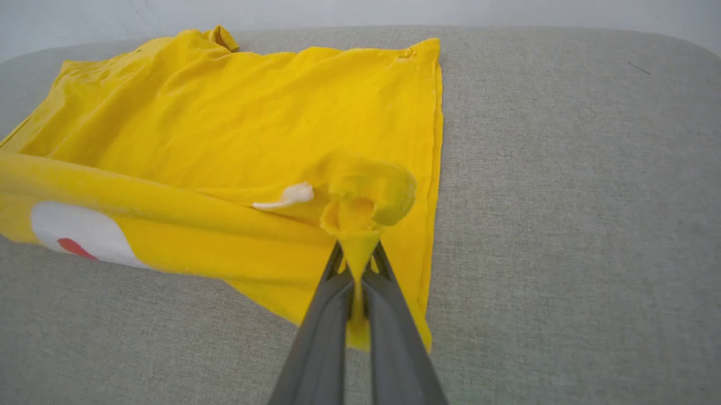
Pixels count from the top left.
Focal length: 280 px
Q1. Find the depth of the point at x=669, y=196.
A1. 166 mm.

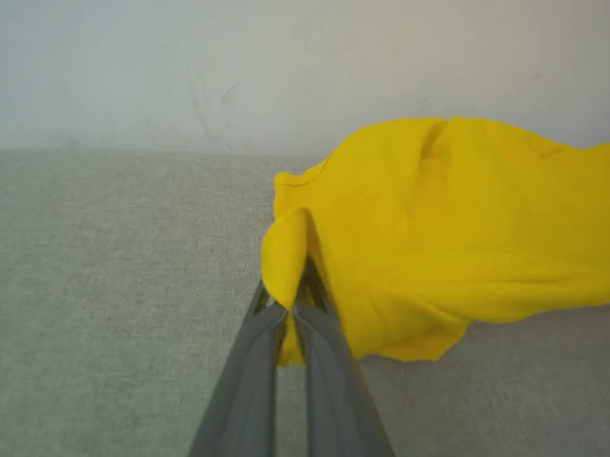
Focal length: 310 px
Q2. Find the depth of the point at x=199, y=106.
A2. 372 mm.

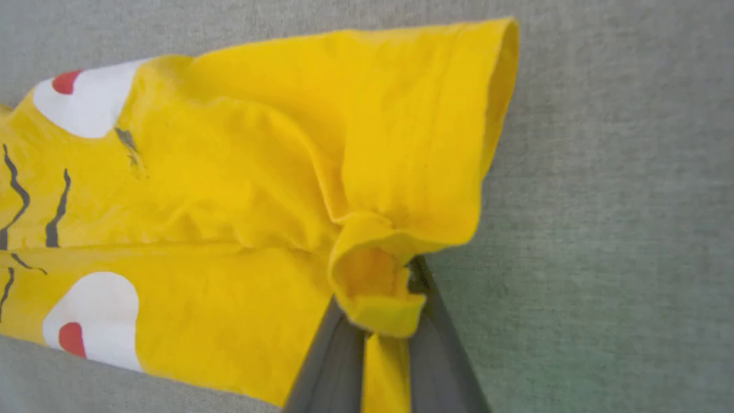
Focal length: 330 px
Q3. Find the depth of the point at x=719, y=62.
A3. 85 mm.

